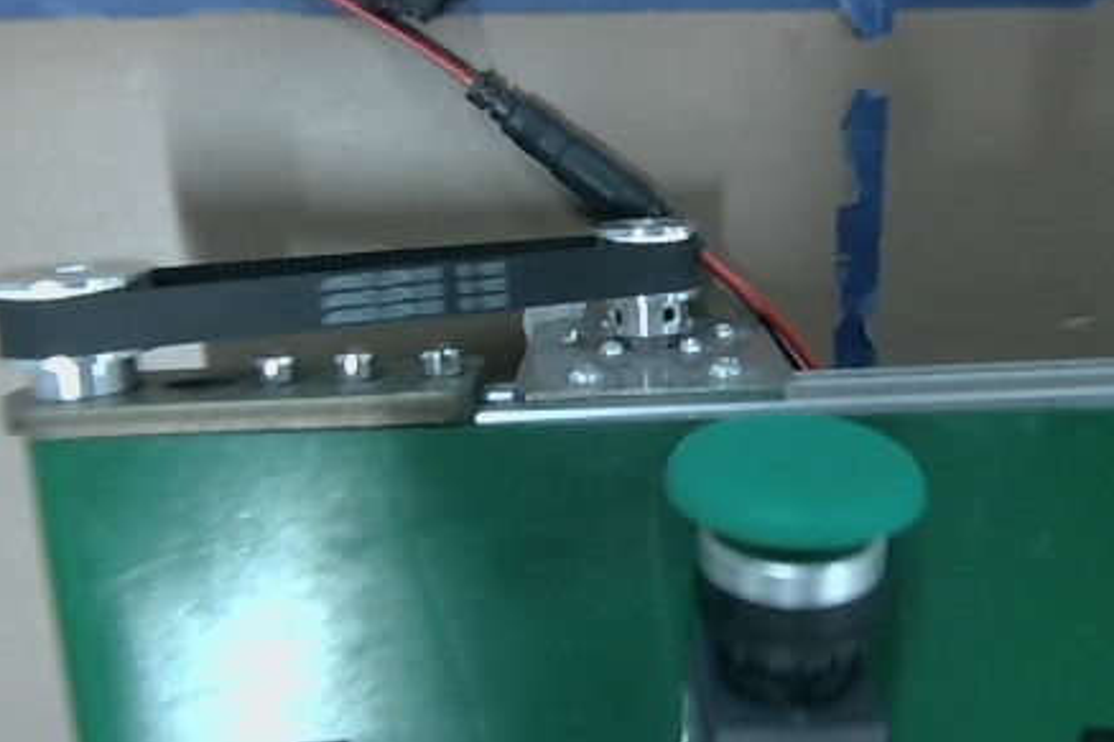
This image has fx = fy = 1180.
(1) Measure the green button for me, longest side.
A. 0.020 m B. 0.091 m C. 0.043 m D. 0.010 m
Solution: C
